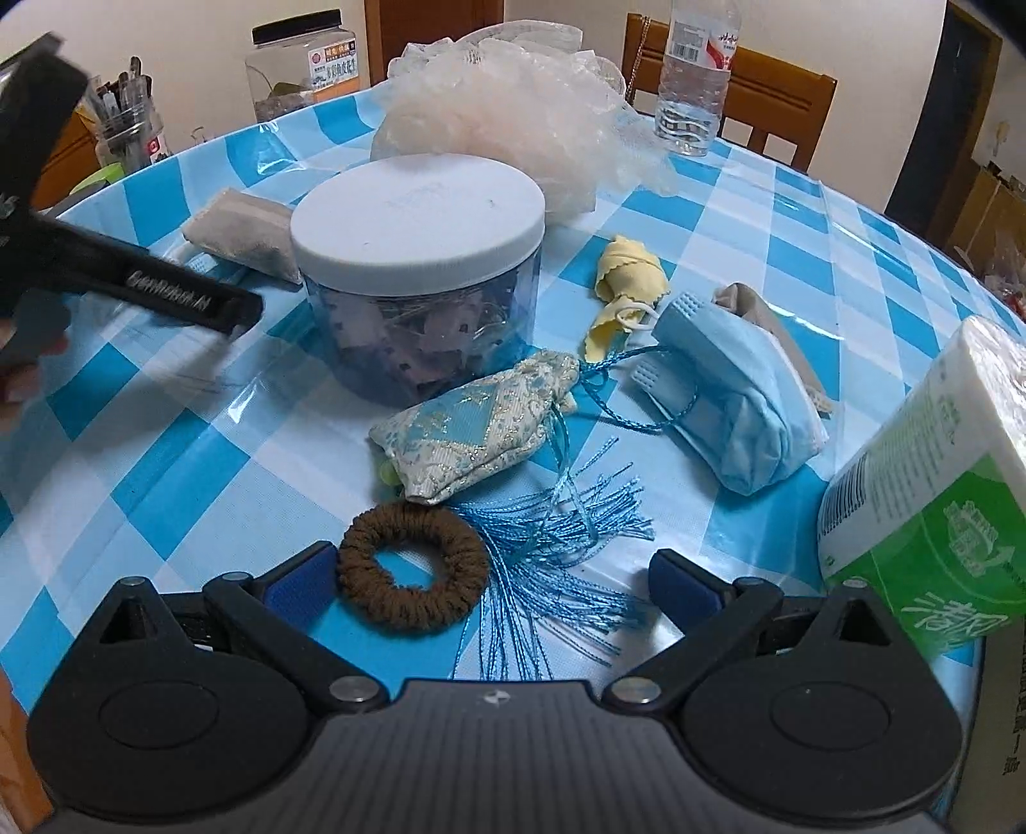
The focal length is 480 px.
The brocade sachet @ (475, 427) — how long is it (centimetres)? No need to be exact. Leave out the unit.
Answer:
7
As seen in the photo, which lies farther from the camera: the white lid @ (417, 222) or the yellow cloth @ (626, 283)?
Answer:
yellow cloth
If I'm looking through this camera, how far away is the blue tassel @ (546, 559) (centimetres)? No need to be exact. Leave out the unit.
Answer:
15
